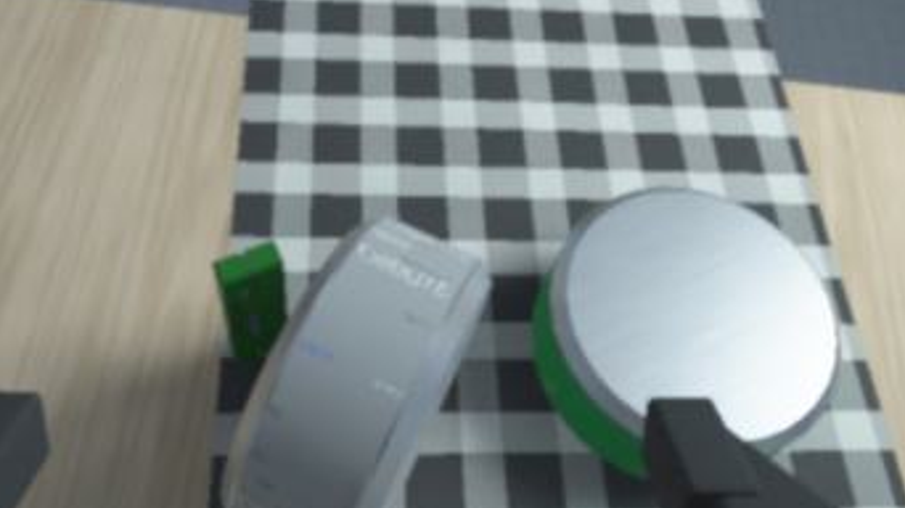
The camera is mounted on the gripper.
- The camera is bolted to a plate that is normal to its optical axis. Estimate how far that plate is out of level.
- 29 deg.
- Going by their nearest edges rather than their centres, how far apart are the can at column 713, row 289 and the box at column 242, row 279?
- 0.074 m.
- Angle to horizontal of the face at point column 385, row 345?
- 4 deg.
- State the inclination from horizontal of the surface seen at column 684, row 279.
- 0 deg.
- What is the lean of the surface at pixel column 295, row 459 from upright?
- 46 deg.
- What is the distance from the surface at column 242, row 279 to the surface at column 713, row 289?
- 0.134 m.
